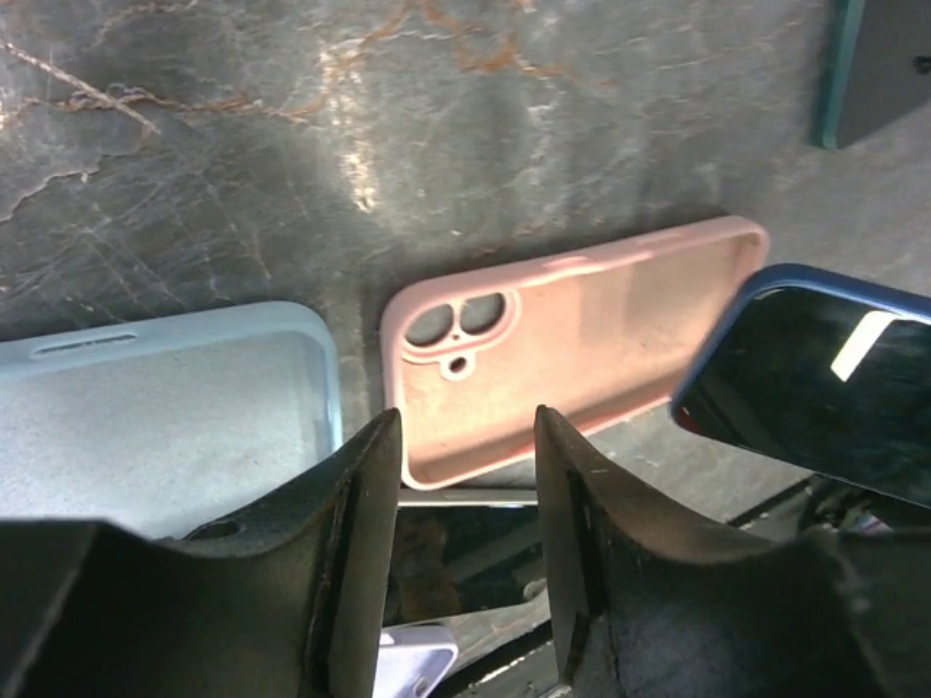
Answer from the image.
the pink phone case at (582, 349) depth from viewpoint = 20.8 centimeters.
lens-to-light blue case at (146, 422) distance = 14.5 centimeters.
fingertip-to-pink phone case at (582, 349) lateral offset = 4.1 centimeters to the right.
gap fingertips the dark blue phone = 9.7 centimeters.
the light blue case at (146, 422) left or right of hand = Left.
